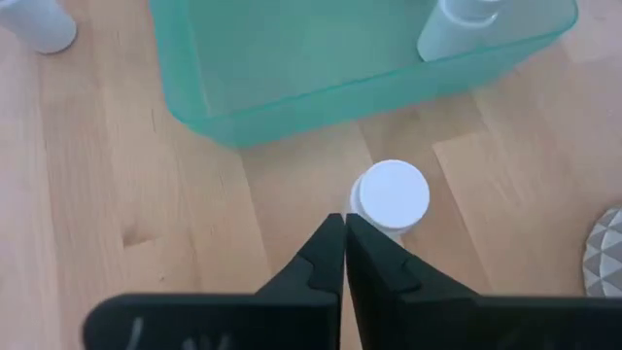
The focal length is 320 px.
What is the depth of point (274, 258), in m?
0.215
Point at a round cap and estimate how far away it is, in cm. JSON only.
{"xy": [394, 194], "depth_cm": 15.6}
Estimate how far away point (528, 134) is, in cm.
24.0
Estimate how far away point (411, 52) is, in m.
0.256
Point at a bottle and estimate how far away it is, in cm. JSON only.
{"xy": [461, 19], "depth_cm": 20.5}
